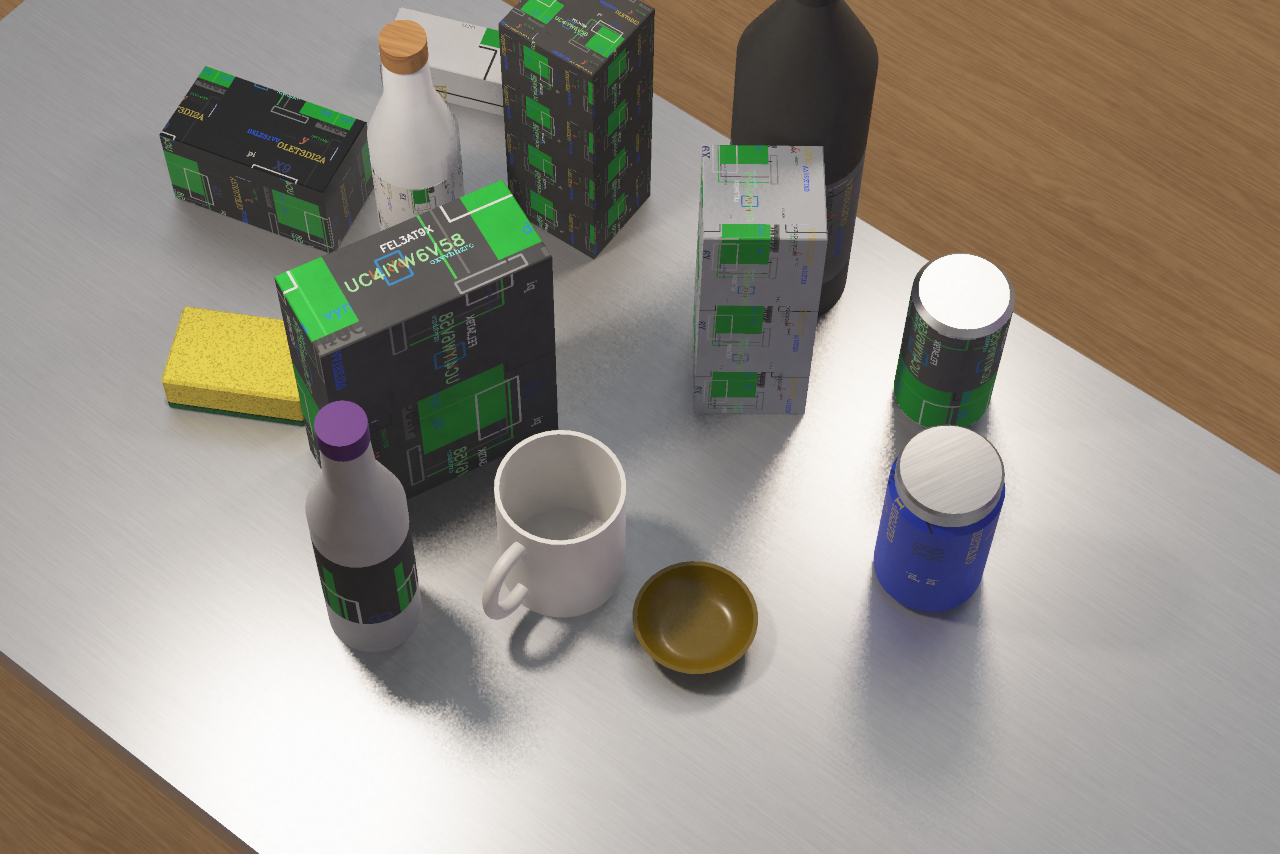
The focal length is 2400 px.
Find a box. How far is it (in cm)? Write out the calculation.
Location: (578, 114)
Opposite edges: (505, 129), (651, 129)
Size in pixels = 651 - 505 = 146 px
Real size ≈ 10.0 cm
Distance from the camera = focal length × real size / size in pixels = 2400 × 10.0 / 146 = 164.4 cm
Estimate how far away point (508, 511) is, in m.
1.538
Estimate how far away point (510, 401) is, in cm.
155.2
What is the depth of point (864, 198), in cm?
285.7
